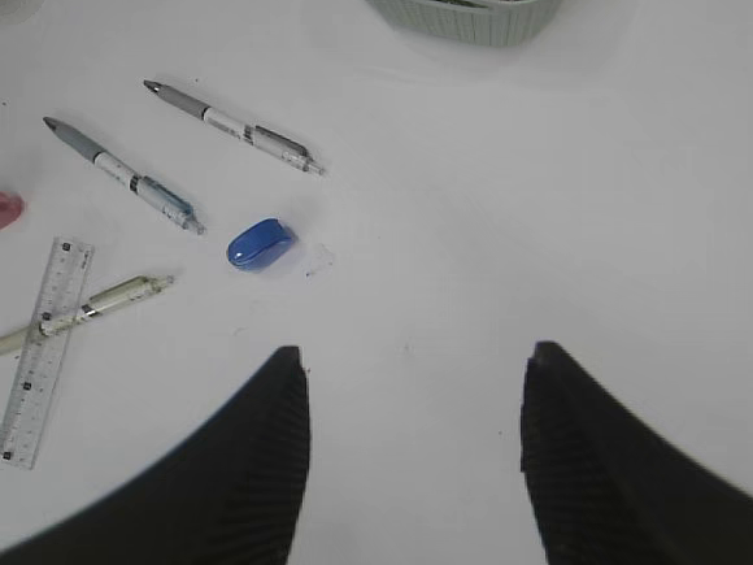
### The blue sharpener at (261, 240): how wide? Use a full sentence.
A gripper closing on the blue sharpener at (261, 240) needs an opening of about 0.043 meters.

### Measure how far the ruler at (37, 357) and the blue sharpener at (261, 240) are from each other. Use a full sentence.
The distance of the ruler at (37, 357) from the blue sharpener at (261, 240) is about 0.188 meters.

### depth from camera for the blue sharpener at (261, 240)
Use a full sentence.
From the viewpoint of this photo, the blue sharpener at (261, 240) is 0.411 meters away.

